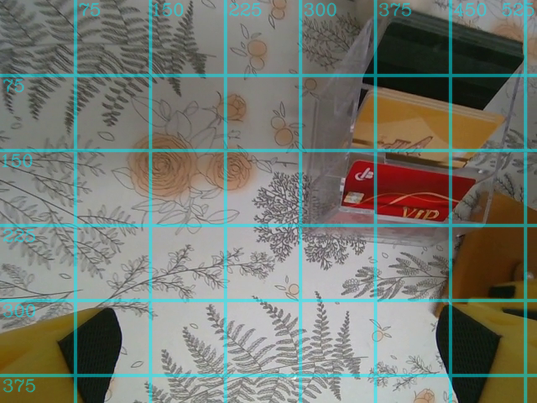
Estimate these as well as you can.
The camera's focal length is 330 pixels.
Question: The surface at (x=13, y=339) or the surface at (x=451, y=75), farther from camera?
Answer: surface at (x=451, y=75)

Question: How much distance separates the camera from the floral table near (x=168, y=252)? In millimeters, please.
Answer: 200

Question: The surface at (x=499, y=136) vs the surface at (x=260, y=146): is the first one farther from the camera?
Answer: yes

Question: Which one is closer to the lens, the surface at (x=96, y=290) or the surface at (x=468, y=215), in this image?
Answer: surface at (x=96, y=290)

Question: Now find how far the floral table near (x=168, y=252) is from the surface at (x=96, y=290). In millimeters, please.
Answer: 45

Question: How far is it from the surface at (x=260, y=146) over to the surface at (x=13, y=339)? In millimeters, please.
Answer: 167

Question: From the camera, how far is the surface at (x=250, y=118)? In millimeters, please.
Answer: 214

